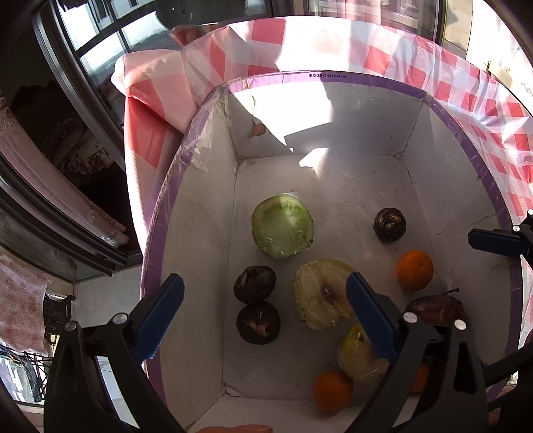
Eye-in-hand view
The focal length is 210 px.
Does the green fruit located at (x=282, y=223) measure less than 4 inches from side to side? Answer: yes
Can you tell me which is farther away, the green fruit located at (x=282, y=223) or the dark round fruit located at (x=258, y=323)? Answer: the green fruit
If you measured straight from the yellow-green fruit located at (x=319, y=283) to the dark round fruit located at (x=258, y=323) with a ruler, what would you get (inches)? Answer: 2.5 inches
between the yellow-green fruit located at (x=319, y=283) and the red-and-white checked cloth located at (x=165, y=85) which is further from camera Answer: the yellow-green fruit
